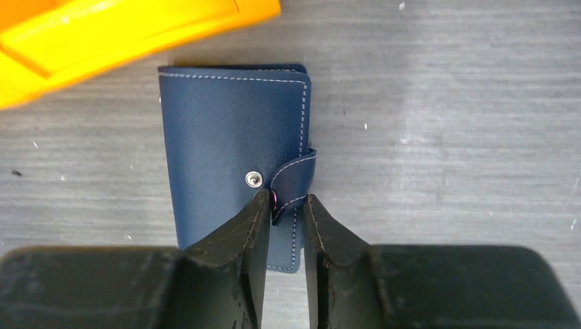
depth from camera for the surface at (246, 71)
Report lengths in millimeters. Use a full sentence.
The estimated depth of the surface at (246, 71) from the camera is 133 mm.

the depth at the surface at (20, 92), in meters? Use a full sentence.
Along the camera's viewing axis, the surface at (20, 92) is 0.130 m out.

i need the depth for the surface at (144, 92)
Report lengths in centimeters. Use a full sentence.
The estimated depth of the surface at (144, 92) from the camera is 16.1 cm.

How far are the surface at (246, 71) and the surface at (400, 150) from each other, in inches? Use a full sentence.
The real-world distance between the surface at (246, 71) and the surface at (400, 150) is approximately 3.5 in.

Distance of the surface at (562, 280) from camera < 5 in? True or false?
False.

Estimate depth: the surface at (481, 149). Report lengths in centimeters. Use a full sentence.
Seen from the camera, the surface at (481, 149) lies at a depth of 15.3 cm.

